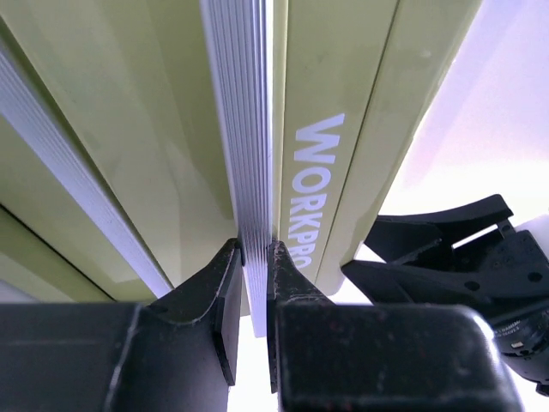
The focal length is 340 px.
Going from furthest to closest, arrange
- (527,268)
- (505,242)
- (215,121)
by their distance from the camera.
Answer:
(505,242), (527,268), (215,121)

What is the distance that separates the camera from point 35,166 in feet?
0.424

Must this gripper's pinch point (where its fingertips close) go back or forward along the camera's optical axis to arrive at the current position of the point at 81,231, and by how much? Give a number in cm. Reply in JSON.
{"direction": "forward", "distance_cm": 2.6}

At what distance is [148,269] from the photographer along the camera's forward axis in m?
0.178

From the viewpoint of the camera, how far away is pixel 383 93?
112mm

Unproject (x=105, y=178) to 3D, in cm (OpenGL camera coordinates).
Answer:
(-5.8, 1.1, -12.0)

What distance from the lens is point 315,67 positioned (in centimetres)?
9.9

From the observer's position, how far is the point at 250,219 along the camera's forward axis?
119 mm

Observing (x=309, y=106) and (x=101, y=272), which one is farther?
(x=101, y=272)

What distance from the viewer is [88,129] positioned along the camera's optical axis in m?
0.101

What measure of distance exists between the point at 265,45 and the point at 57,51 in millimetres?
50

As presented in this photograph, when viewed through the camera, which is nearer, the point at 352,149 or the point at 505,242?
the point at 352,149

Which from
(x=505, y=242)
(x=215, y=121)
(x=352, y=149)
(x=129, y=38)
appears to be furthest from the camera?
(x=505, y=242)

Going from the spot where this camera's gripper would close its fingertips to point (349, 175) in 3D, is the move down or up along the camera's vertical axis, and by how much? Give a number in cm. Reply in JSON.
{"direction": "up", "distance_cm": 3.2}

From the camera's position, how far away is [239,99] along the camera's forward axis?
8.4 cm

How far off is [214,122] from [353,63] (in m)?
0.045

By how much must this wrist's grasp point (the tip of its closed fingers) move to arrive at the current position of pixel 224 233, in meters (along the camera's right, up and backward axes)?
(-0.014, 0.006, -0.002)

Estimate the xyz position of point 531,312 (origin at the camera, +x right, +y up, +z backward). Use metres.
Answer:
(0.156, -0.061, -0.197)

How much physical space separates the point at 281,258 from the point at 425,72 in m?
0.077

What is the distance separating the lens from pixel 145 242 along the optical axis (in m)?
0.152

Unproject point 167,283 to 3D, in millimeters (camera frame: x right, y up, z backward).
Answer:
(-57, -42, -191)

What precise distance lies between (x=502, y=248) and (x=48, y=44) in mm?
277

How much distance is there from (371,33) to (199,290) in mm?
84

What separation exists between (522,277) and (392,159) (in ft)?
0.413

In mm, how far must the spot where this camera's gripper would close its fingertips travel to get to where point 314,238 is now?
54

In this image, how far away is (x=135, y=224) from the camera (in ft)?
0.463
